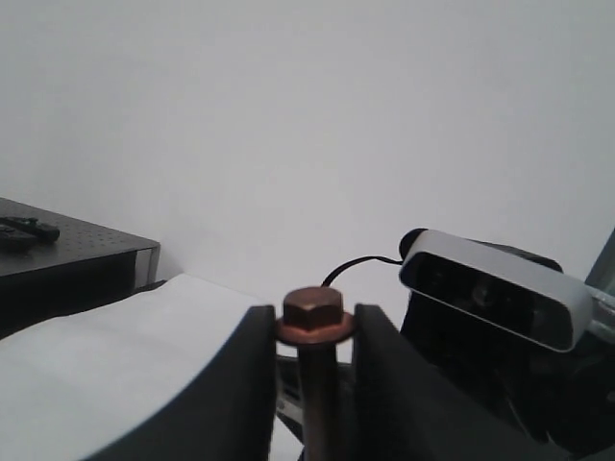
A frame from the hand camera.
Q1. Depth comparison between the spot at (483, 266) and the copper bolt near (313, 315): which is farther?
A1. the spot at (483, 266)

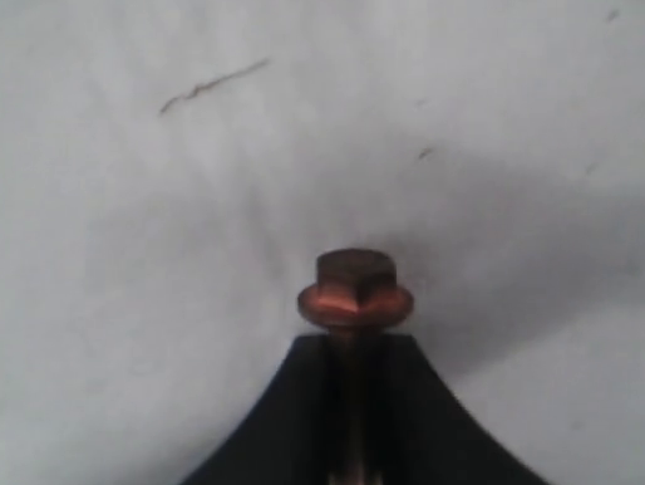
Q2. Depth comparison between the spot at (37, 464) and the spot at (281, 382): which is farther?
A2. the spot at (37, 464)

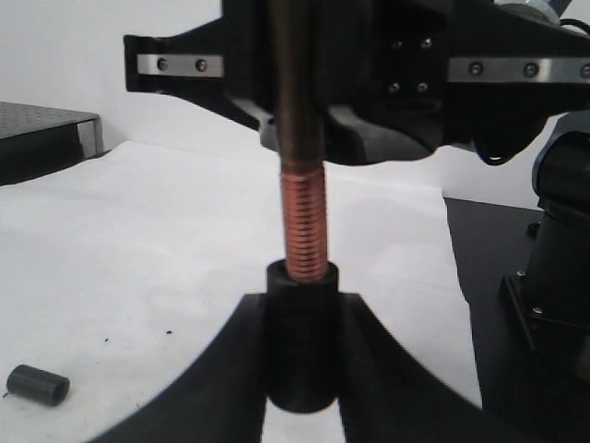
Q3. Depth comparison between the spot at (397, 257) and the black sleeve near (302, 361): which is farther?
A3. the spot at (397, 257)

